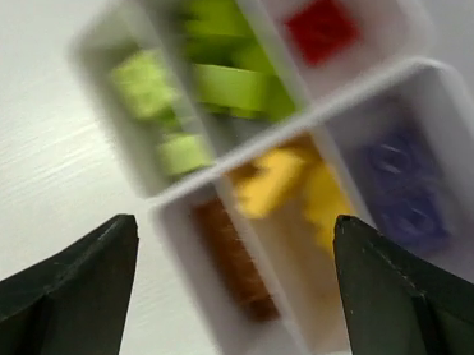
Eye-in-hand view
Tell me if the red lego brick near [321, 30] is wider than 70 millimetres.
No
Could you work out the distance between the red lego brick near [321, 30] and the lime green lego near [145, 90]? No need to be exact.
About 102 millimetres
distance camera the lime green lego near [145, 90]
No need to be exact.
About 275 millimetres
